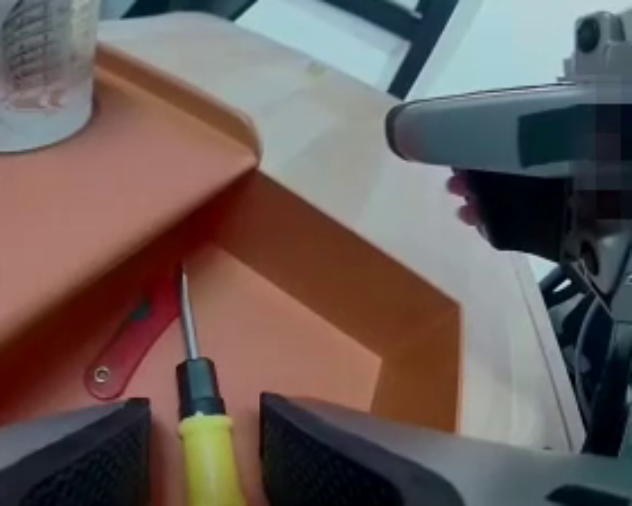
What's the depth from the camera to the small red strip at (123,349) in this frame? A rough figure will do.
5 in
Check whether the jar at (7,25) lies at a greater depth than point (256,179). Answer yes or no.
no
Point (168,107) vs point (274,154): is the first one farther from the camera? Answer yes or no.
no
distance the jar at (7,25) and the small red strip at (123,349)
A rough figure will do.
5 in
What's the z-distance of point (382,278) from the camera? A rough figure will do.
6 in
